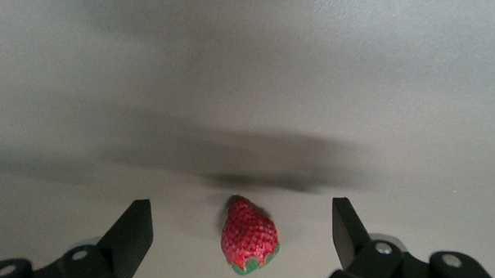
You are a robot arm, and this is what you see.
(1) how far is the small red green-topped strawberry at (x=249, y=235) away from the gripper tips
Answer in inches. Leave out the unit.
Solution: 0.7
